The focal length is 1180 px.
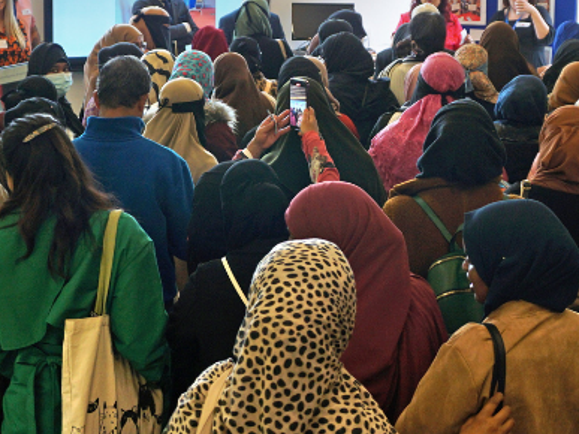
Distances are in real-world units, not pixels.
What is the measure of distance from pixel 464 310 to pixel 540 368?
2.53 ft

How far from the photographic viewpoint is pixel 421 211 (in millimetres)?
4010

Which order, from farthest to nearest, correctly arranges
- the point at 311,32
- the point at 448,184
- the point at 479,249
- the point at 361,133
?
the point at 311,32
the point at 361,133
the point at 448,184
the point at 479,249

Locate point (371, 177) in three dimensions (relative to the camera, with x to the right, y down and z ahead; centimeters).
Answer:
(33, -16, 476)

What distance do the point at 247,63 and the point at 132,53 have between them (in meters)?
0.74

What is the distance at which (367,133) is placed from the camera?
21.2ft

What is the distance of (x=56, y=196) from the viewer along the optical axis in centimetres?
330

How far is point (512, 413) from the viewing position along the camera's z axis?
8.69ft

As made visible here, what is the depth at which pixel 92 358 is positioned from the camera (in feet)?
10.7

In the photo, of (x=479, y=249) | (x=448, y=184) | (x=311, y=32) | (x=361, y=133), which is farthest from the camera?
(x=311, y=32)

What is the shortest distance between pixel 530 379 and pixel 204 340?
3.20 feet

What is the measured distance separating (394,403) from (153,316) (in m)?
0.74

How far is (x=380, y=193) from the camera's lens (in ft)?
15.9

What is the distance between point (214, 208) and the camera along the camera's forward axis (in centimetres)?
351

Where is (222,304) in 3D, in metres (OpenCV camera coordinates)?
(-0.18, 0.24, 3.24)

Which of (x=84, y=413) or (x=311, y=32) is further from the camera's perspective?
(x=311, y=32)

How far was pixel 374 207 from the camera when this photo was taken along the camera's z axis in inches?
122

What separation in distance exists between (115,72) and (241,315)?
1.46 m

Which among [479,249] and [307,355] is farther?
[479,249]

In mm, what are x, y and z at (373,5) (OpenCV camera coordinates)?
(1049, -2642, 14726)

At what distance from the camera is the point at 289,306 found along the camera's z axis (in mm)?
2189

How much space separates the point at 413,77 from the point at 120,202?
9.42 feet
